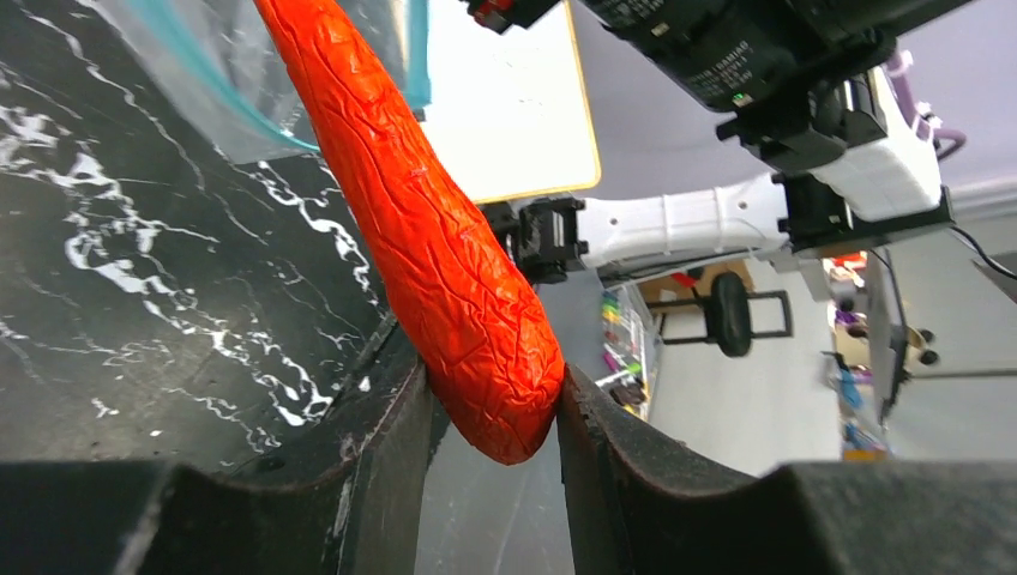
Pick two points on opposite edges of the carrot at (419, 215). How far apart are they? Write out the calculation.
Physical span ≈ 2.7 cm
Endpoints: (366, 242), (463, 193)
Span in the image = √((463 − 366)² + (242 − 193)²) = 109 px
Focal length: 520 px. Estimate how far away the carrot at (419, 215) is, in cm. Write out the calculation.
Distance = focal length × physical span / span in the image = 520 × 2.7 / 109 = 12.9 cm
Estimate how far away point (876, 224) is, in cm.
42.1
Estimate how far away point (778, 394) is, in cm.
251.5
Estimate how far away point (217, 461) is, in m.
0.068
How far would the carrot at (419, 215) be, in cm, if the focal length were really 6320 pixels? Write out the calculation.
Distance = focal length × physical span / span in the image = 6320 × 2.7 / 109 = 156.6 cm
